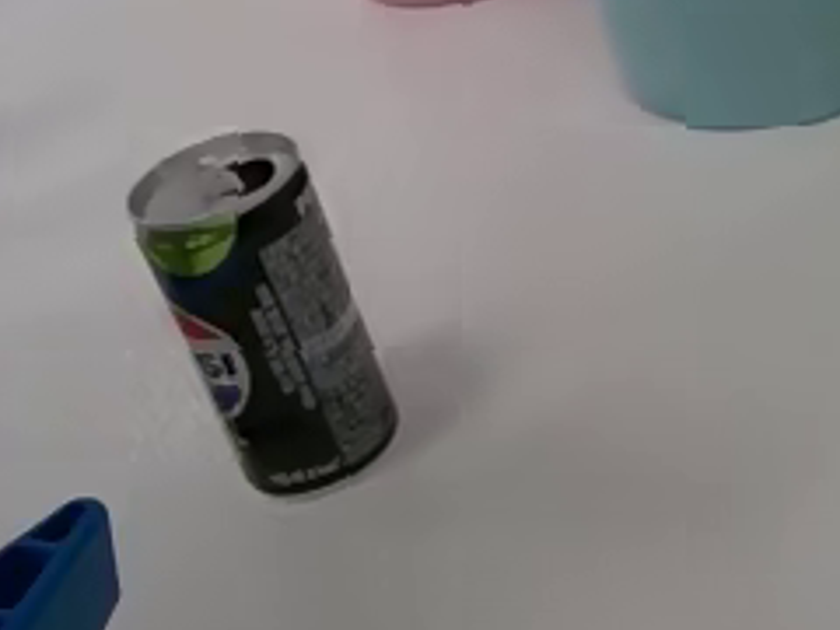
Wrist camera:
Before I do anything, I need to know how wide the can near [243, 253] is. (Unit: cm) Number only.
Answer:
4.8
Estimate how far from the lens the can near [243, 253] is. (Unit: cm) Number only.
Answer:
38.6
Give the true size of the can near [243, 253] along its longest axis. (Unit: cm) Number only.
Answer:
11.2
